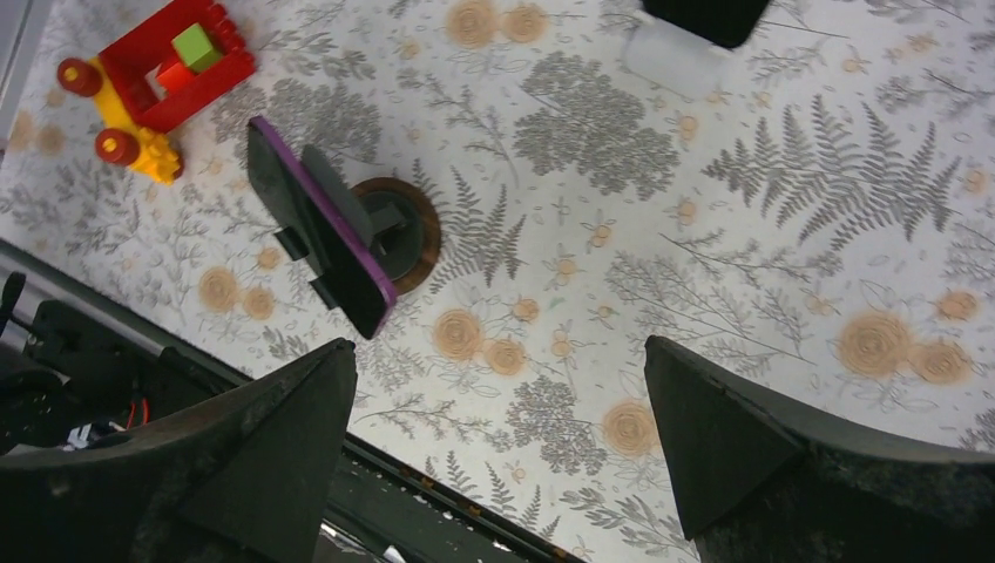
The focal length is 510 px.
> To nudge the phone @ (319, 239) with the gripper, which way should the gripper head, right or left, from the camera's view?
Left
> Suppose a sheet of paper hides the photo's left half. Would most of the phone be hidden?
Yes
